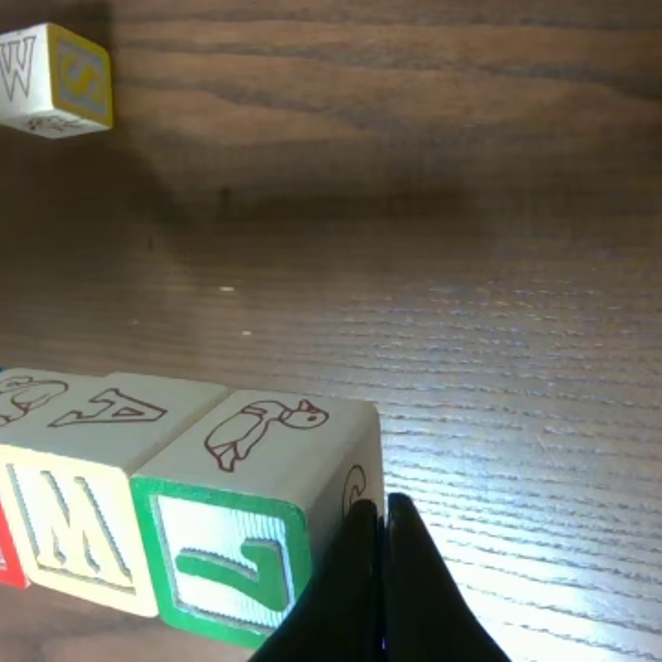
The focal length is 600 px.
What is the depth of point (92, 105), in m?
0.220
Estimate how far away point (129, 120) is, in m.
0.228
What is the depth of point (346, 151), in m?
0.201
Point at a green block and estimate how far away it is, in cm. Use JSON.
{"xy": [228, 552], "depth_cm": 8.7}
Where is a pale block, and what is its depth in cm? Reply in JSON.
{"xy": [245, 493], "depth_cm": 8.3}
